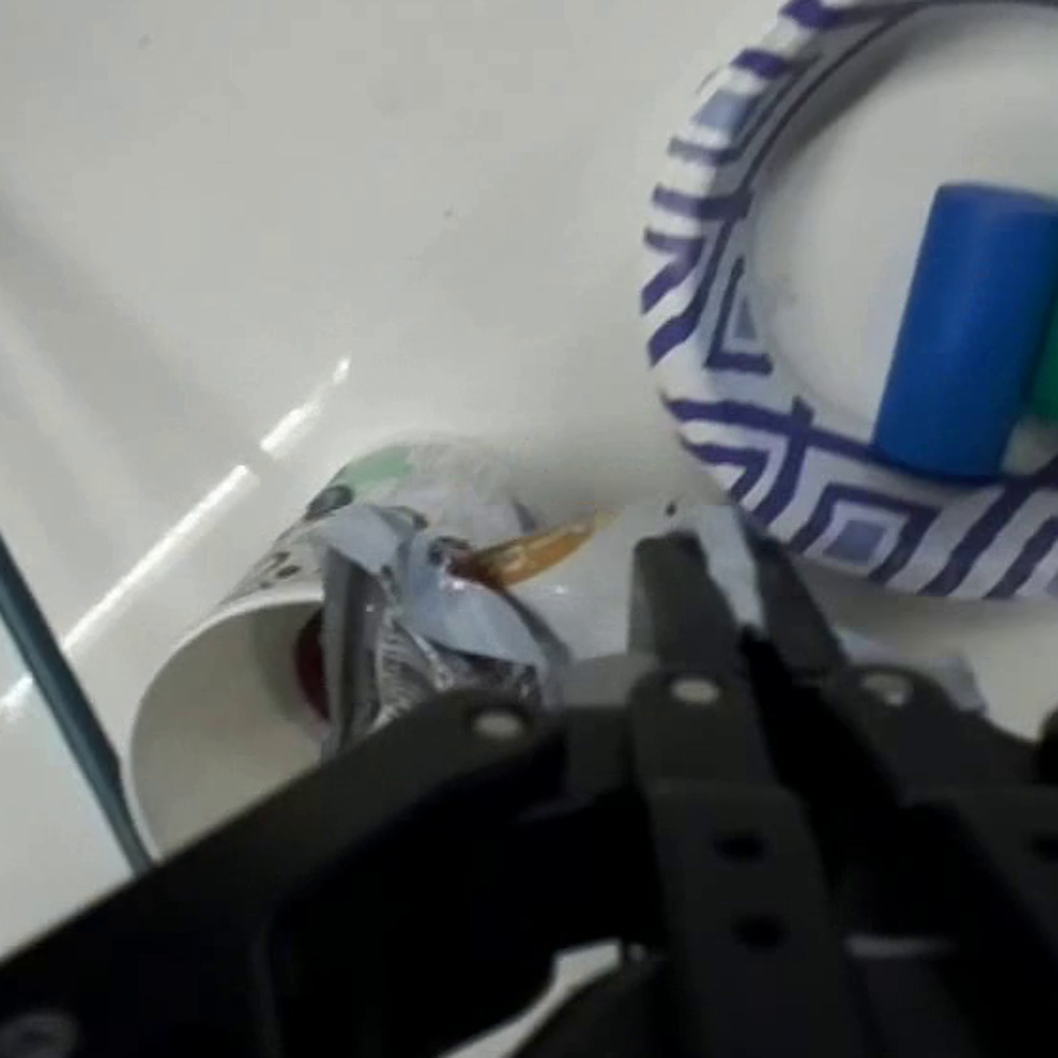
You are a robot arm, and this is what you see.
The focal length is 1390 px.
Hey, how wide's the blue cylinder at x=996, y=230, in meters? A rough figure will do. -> ~0.03 meters
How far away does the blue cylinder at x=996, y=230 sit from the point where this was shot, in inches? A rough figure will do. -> ~11 inches
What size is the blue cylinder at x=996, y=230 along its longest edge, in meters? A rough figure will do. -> ~0.06 meters
